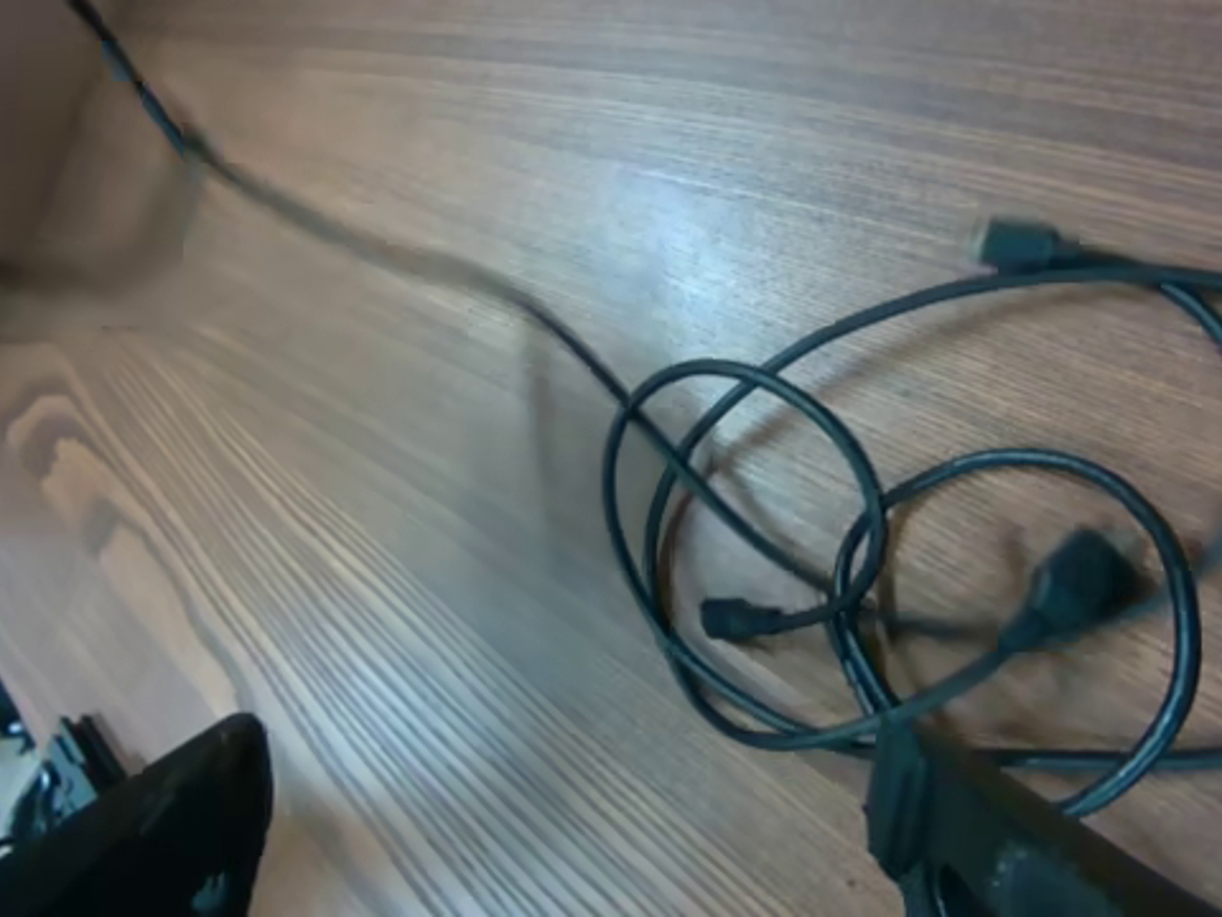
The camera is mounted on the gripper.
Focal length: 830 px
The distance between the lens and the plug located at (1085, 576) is 0.249 m.
